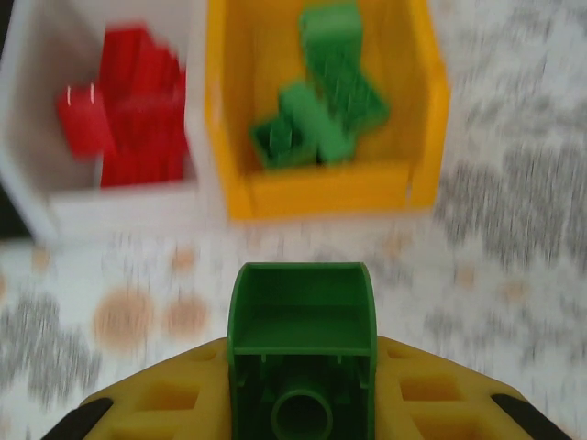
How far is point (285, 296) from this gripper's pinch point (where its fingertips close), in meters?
0.016

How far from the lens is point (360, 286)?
8.9cm

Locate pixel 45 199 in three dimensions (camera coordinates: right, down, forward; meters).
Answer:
(-0.150, -0.012, 0.211)

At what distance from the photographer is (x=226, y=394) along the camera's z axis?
7.2cm

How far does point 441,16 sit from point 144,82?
0.232 meters

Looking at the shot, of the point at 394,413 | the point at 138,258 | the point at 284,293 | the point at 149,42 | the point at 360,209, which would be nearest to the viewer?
the point at 394,413

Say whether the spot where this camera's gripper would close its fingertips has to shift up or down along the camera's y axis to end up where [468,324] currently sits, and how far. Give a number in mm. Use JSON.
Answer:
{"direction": "down", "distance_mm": 27}

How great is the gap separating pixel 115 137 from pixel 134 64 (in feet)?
0.211

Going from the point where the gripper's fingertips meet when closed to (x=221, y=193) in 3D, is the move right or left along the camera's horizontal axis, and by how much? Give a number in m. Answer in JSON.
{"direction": "left", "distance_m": 0.043}

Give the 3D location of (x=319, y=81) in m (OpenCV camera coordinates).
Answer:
(0.016, -0.093, 0.238)

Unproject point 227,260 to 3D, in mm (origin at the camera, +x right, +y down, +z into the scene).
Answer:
(-46, 27, 236)

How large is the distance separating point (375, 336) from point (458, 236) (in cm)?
17.5

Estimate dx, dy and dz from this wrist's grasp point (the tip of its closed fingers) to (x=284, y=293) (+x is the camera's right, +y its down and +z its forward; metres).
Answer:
(-0.004, -0.016, 0.003)

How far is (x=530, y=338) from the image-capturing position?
0.675ft

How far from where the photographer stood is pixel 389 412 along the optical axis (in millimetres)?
62

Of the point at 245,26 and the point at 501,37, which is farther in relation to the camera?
the point at 501,37

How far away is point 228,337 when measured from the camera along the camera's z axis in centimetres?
7.7

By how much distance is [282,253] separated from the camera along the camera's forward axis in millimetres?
234

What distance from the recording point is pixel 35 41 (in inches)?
8.49

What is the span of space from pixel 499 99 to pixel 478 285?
0.446 ft

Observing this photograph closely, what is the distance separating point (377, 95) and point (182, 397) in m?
0.216

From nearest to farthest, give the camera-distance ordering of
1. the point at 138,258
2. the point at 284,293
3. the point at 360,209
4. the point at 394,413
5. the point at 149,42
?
1. the point at 394,413
2. the point at 284,293
3. the point at 360,209
4. the point at 138,258
5. the point at 149,42

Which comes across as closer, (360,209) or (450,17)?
(360,209)

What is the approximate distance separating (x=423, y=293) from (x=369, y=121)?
0.373ft

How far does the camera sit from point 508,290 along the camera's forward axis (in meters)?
0.215

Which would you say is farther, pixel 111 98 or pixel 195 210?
pixel 111 98

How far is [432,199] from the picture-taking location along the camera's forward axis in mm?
201
